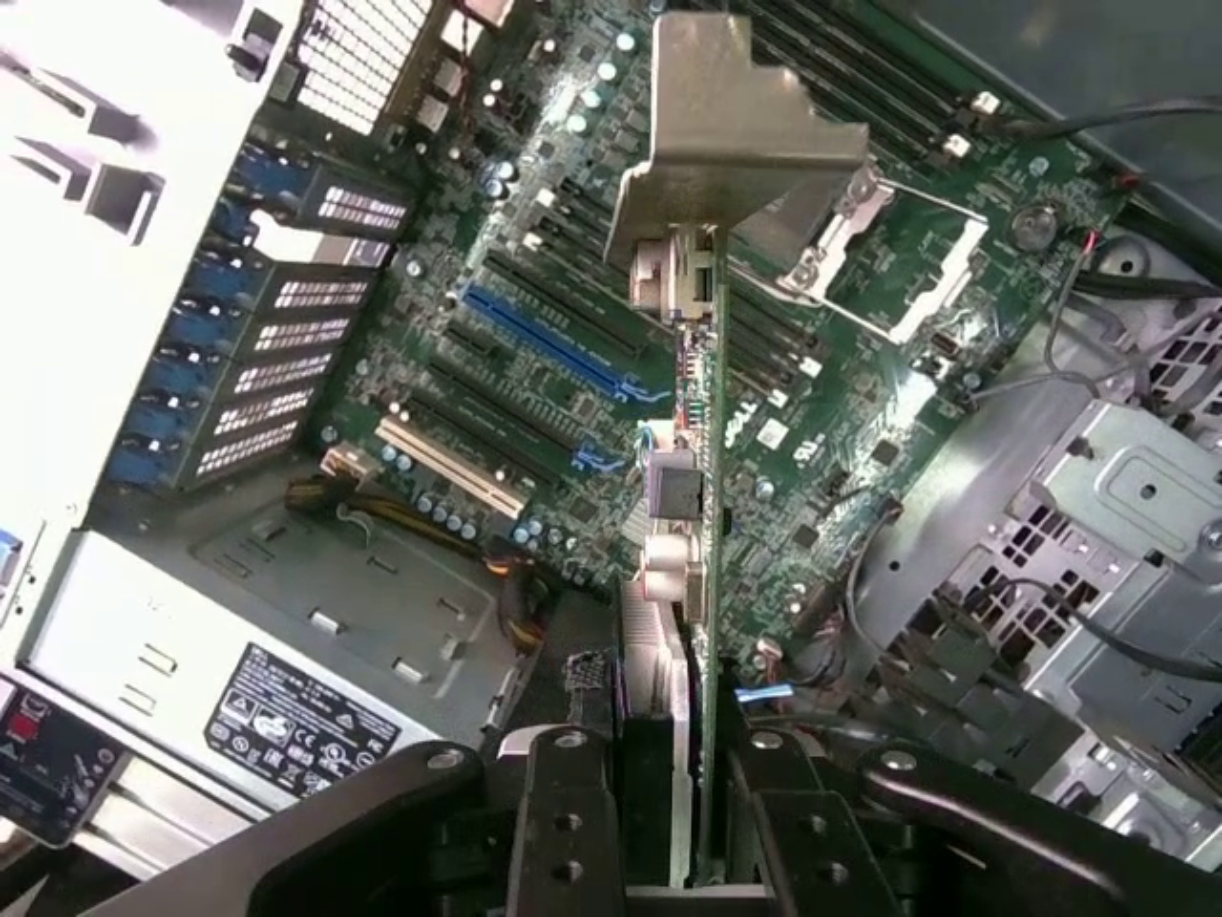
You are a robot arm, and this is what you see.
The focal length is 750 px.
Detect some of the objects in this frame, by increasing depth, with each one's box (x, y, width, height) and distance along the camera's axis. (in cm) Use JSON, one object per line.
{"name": "black cable", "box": [964, 577, 258, 107], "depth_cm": 27.9}
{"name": "black cable", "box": [1155, 353, 67, 65], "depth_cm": 29.2}
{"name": "black cable", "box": [980, 96, 242, 43], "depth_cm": 31.2}
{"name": "black cable", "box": [284, 474, 197, 86], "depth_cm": 34.1}
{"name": "black cable", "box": [496, 564, 44, 87], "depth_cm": 34.4}
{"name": "black cable", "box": [1115, 203, 107, 85], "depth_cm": 36.0}
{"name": "black cable", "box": [1075, 271, 147, 29], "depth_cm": 36.2}
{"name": "black cable", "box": [1067, 296, 60, 50], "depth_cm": 37.2}
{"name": "black cable", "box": [787, 630, 61, 58], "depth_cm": 40.5}

